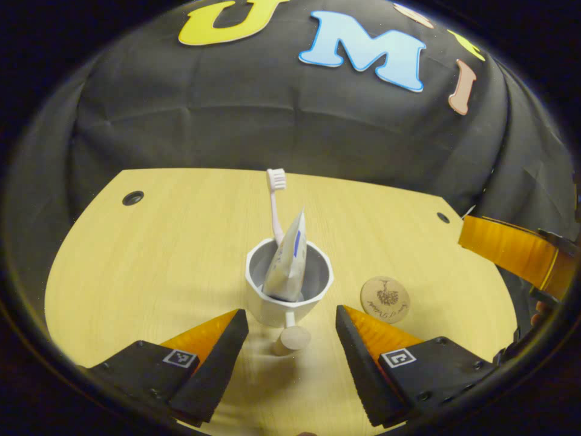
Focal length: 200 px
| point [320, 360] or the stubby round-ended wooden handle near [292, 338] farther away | point [320, 360] |
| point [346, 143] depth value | 0.532m |
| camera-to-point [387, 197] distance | 0.499m |
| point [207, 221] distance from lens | 0.331m |
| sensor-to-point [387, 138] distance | 0.511m |
